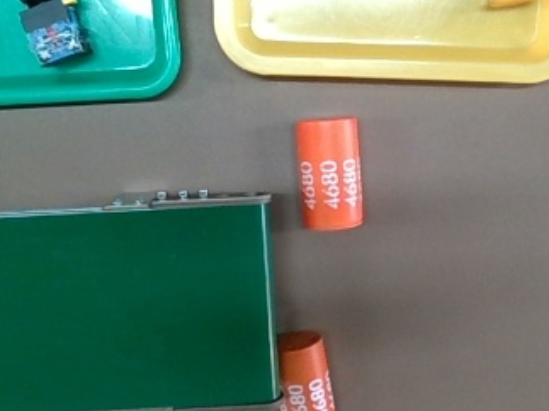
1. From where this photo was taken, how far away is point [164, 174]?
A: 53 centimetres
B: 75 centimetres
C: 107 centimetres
A
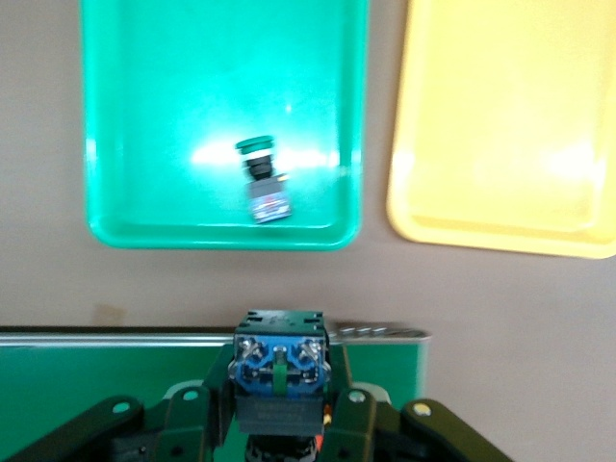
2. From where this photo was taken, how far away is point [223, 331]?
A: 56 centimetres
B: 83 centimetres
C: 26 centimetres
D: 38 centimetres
D
